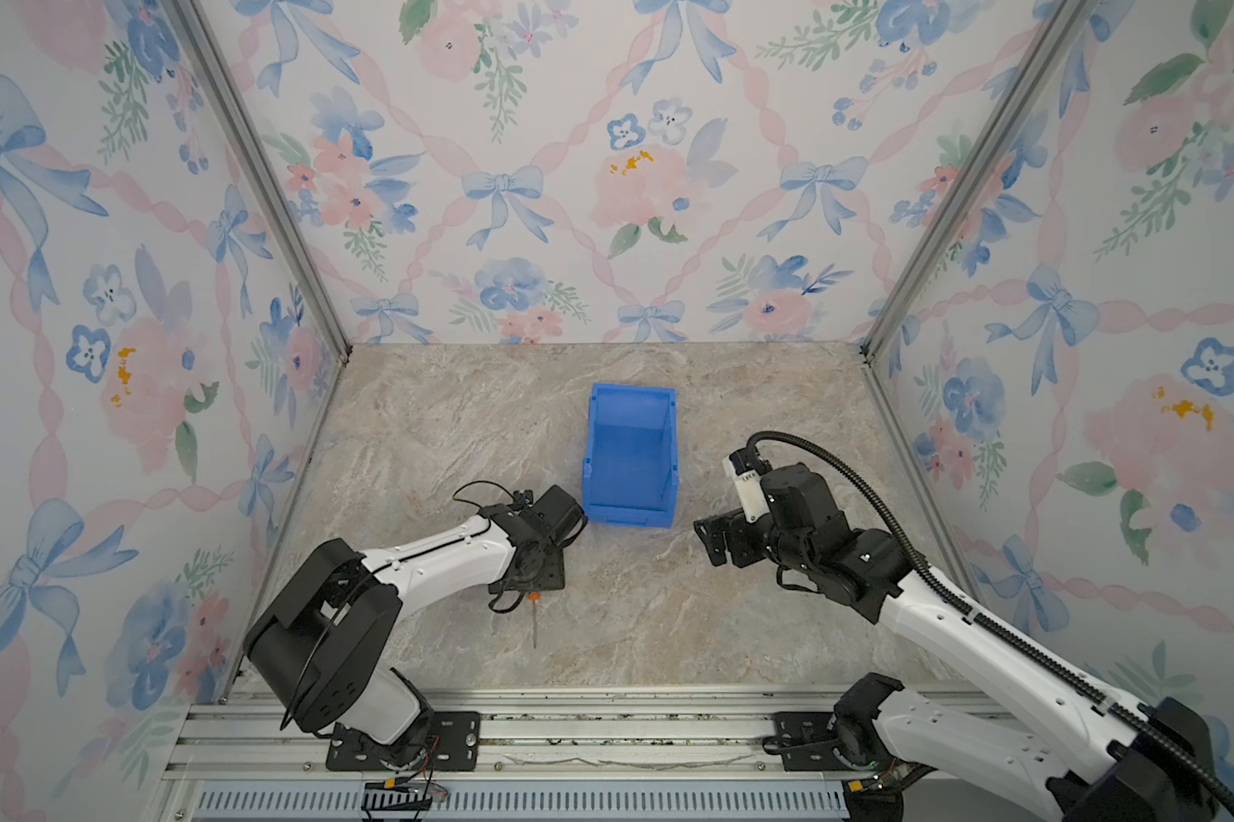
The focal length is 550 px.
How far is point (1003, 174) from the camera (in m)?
0.886
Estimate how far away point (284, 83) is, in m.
0.842
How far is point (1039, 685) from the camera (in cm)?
44.3
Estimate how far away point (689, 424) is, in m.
1.100
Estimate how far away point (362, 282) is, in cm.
112.4
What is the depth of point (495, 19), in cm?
78.3
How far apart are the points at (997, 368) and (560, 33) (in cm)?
86.6
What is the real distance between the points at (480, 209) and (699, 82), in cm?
42.1
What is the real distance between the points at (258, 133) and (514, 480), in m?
0.712
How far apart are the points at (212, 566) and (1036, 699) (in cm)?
98.7
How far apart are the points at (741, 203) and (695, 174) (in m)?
0.108
